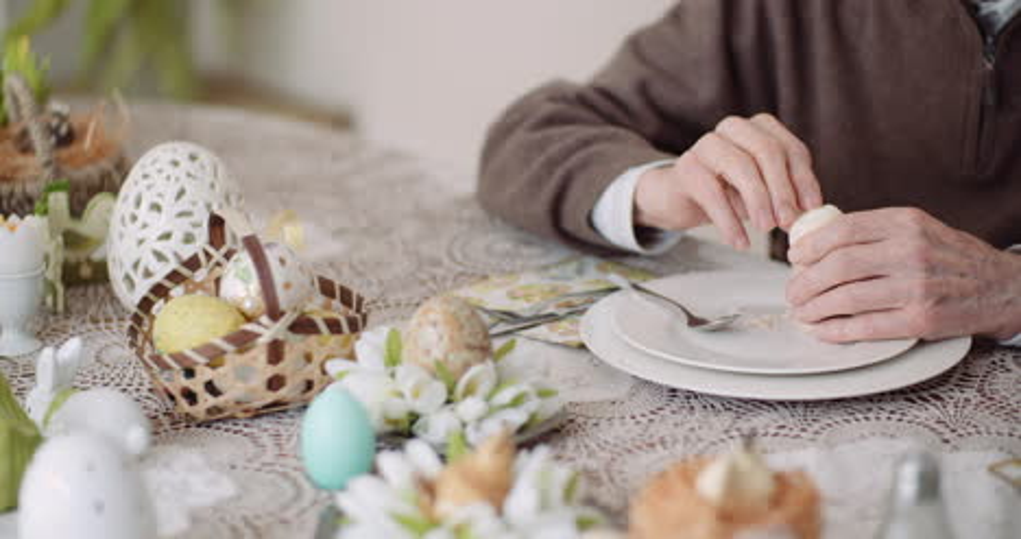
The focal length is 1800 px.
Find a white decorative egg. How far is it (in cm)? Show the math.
Pixel: (164, 214)
Edges: (114, 291), (206, 149)
Size in the image = √((206 − 114)² + (291 − 149)²) = 169 px
Physical size ≈ 12.5 cm
Distance = focal length × physical size / size in the image = 1800 × 12.5 / 169 = 133.1 cm
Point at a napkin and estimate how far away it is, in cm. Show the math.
Pixel: (548, 289)
Edges: (454, 293), (653, 276)
Size in the image = √((653 − 454)² + (293 − 276)²) = 200 px
Physical size ≈ 16.2 cm
Distance = focal length × physical size / size in the image = 1800 × 16.2 / 200 = 145.8 cm
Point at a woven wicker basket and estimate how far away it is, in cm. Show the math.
Pixel: (249, 350)
Edges: (129, 343), (354, 339)
Size in the image = √((354 − 129)² + (343 − 339)²) = 225 px
Physical size ≈ 14.7 cm
Distance = focal length × physical size / size in the image = 1800 × 14.7 / 225 = 117.6 cm
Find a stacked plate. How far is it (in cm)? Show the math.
Pixel: (751, 345)
Edges: (585, 319), (956, 363)
Size in the image = √((956 − 585)² + (363 − 319)²) = 374 px
Physical size ≈ 26.1 cm
Distance = focal length × physical size / size in the image = 1800 × 26.1 / 374 = 125.6 cm
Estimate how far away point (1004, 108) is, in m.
1.606
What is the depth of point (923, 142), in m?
1.649
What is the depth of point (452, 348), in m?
1.145
